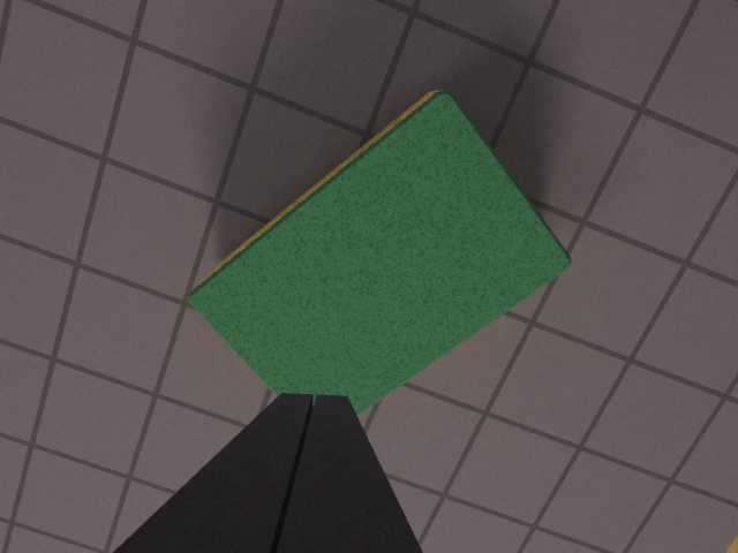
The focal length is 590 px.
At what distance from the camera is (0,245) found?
22.3 centimetres

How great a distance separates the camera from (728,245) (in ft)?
0.715

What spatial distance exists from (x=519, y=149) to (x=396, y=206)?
0.060m

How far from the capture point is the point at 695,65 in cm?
20.0

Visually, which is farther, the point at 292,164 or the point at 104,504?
the point at 104,504

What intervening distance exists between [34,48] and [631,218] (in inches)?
8.64

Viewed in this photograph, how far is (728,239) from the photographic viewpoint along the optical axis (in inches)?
8.55

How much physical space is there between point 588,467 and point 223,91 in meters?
0.208

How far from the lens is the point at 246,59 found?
20.2cm

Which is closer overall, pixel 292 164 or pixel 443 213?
pixel 443 213

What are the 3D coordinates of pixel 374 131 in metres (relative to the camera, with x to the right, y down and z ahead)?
(0.002, -0.051, 0.208)

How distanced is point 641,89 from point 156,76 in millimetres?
168

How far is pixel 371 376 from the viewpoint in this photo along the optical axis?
195 mm

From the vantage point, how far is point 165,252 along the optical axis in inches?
8.78

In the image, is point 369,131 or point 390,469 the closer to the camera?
point 369,131

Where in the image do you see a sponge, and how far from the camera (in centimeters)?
(383, 262), 18.3 centimeters

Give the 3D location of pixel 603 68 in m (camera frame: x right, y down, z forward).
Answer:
(0.080, -0.071, 0.201)

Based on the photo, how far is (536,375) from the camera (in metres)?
0.235
